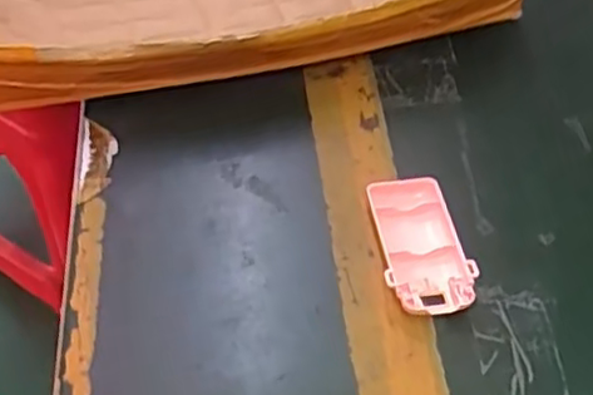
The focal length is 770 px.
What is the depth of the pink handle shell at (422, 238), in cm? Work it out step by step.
Edge pixels: (411, 178), (441, 315)
Actual size ≈ 8.2 cm
Size in the image = √((441 - 411)² + (315 - 178)²) = 140 px
Distance = focal length · actual size / size in the image = 770 · 8.2 / 140 = 45.1 cm
